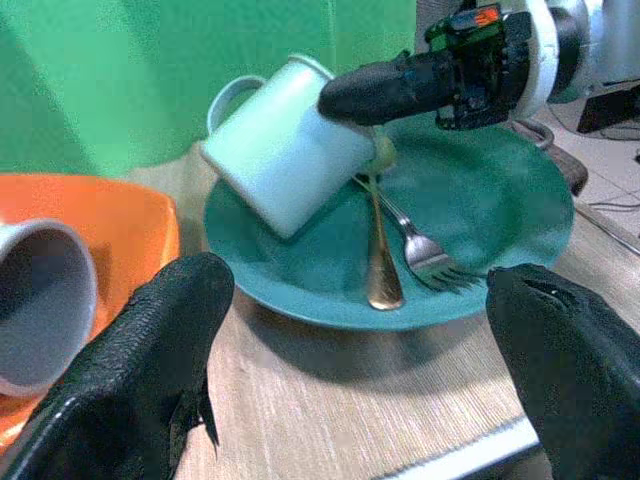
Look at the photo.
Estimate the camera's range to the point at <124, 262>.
24 centimetres
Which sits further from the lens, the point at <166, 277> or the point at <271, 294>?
The point at <271, 294>
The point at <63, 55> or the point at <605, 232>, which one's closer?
The point at <605, 232>
